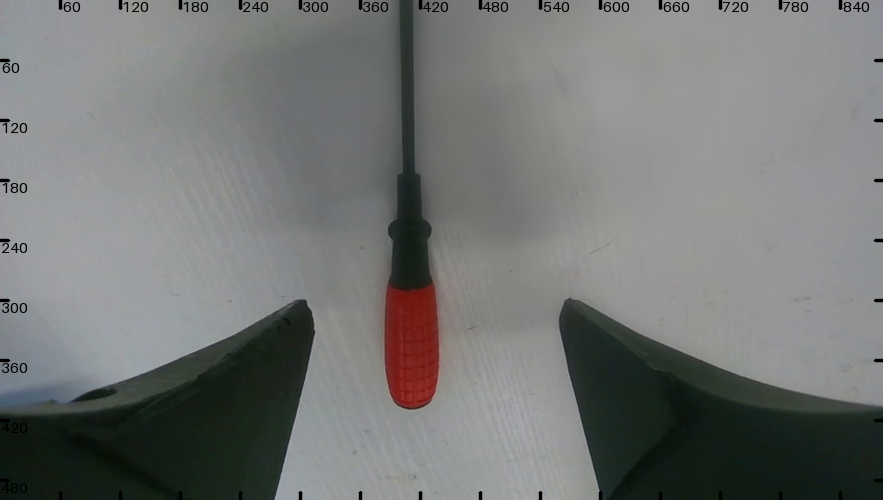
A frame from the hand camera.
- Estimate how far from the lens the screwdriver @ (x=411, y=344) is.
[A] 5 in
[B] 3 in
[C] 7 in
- [C]
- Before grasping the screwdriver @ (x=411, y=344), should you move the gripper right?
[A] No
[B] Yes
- [A]
